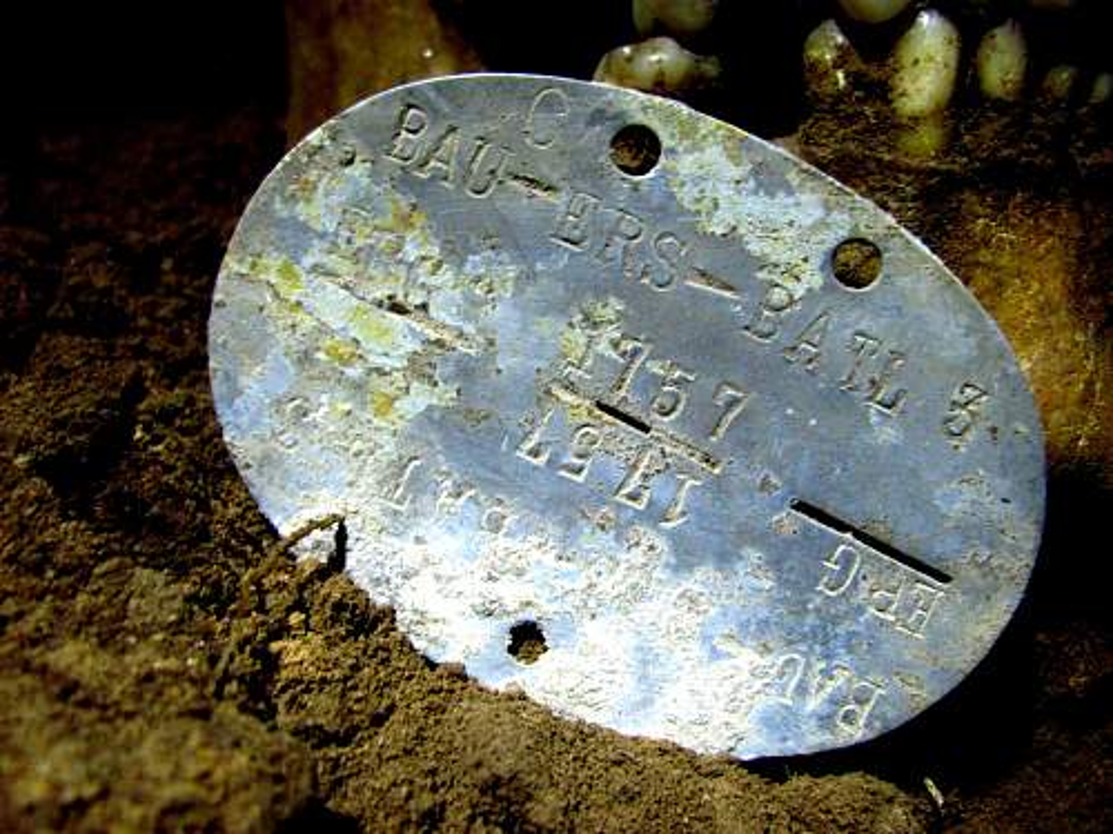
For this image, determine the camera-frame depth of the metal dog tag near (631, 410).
approximately 13.9 cm

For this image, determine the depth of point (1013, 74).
approximately 13.8 cm

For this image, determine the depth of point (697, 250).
approximately 13.5 cm

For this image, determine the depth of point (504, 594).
approximately 14.3 cm

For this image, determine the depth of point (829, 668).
approximately 14.0 cm

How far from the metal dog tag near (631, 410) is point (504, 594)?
approximately 1.8 cm

